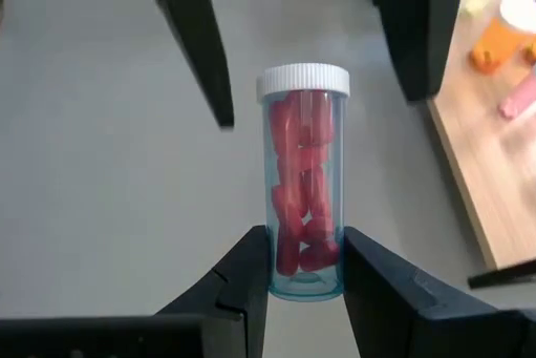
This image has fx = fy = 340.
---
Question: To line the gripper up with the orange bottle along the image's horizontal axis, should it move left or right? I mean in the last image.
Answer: right

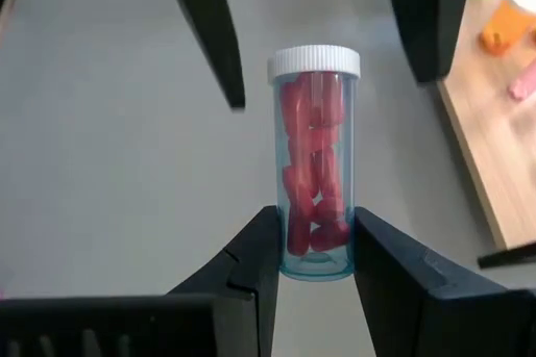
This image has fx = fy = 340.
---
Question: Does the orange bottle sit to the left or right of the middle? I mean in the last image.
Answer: right

